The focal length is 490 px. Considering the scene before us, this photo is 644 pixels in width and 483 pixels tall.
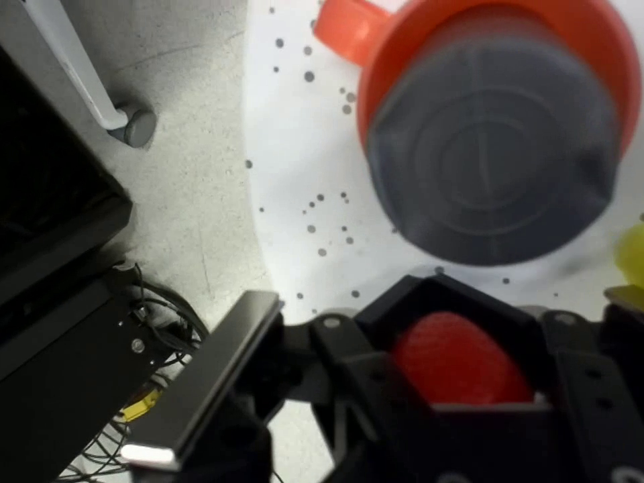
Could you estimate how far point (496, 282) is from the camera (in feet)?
0.533

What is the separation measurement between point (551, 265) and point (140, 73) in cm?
74.8

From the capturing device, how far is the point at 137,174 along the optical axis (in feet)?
2.747

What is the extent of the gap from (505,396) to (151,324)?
0.880m

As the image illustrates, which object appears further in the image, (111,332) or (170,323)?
(170,323)

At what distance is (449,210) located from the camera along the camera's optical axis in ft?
0.295

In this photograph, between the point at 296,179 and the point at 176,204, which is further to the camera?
the point at 176,204

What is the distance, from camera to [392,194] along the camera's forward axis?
0.304 feet

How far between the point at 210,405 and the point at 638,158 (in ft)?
0.420

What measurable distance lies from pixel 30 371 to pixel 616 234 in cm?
76.5

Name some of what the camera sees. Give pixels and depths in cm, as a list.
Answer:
- grey bowl (500, 122): 8.2 cm
- speckled white table (291, 162): 16.5 cm

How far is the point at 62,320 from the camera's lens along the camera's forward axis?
76.6 cm

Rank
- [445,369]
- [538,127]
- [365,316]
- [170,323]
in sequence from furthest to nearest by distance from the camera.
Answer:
[170,323], [365,316], [445,369], [538,127]

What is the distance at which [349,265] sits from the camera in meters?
0.176

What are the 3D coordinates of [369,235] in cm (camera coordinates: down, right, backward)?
(-0.2, 1.6, -16.8)

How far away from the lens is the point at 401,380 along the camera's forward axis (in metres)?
0.094

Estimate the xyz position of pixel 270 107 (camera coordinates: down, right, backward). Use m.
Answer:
(-0.043, -0.017, -0.159)

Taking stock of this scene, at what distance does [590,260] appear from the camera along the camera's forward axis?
149mm
